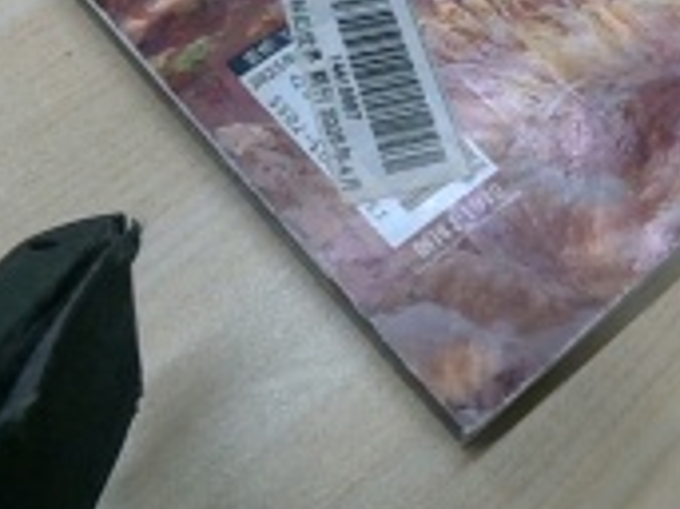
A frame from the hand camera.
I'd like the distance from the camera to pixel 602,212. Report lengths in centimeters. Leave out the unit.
11.9
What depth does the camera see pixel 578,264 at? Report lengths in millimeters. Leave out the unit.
116
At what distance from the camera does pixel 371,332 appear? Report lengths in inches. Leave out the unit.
4.7
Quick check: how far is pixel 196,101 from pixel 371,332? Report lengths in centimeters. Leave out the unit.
4.3
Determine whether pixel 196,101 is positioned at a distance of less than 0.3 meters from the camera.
yes
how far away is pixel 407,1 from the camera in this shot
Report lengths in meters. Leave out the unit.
0.134
